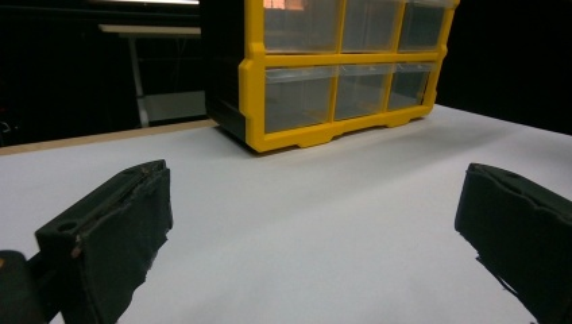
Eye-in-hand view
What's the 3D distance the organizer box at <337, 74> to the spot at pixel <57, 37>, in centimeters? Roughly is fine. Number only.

145

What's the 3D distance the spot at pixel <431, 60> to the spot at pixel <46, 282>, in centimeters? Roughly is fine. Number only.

57

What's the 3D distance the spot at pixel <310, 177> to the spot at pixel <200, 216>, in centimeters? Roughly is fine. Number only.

13

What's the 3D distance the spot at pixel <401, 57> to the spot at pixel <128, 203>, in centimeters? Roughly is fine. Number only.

48

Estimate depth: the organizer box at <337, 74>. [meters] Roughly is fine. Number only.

0.39

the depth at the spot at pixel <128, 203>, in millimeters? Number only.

70

